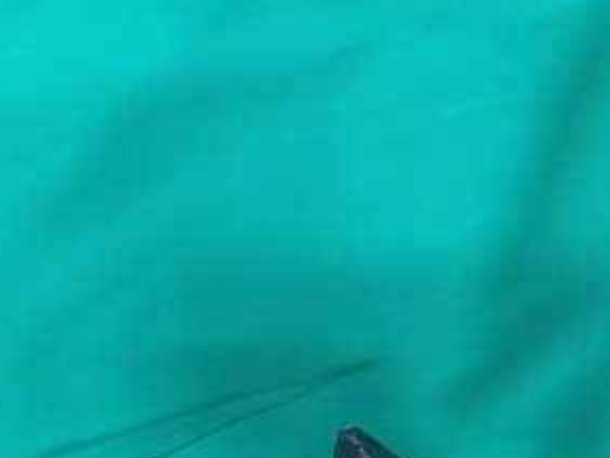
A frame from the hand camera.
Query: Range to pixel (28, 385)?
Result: Roughly 7.8 in
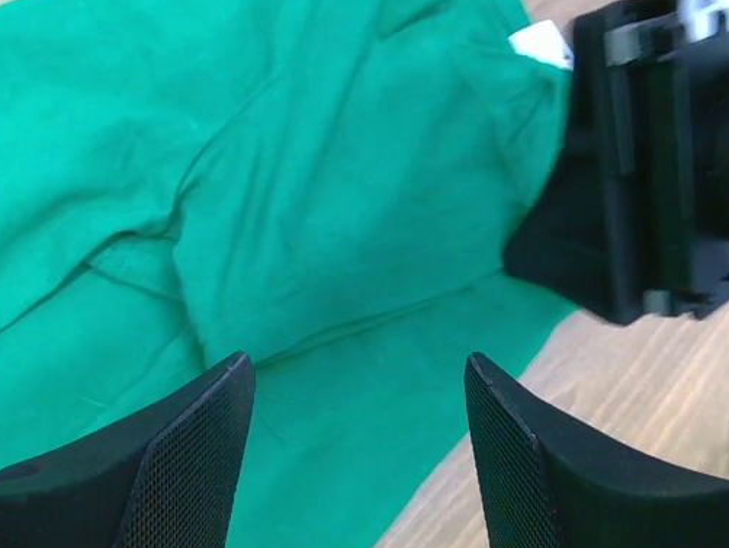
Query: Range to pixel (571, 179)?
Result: Roughly 8.0 in
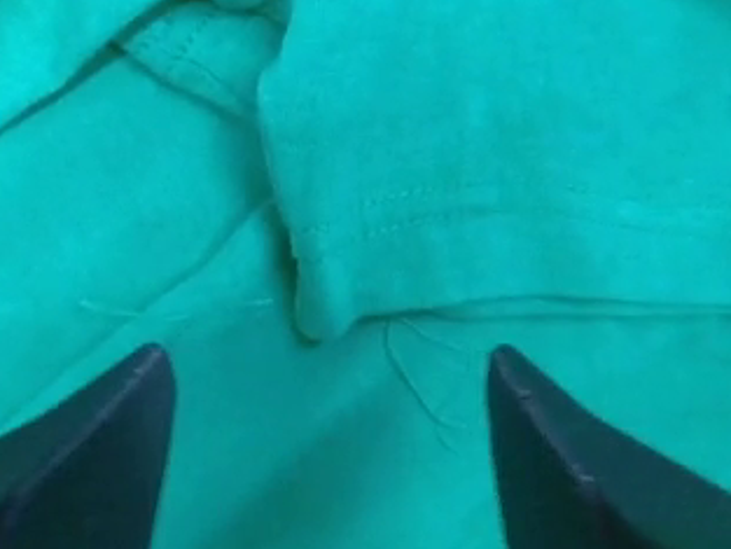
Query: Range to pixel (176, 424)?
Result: Roughly 7.1 in
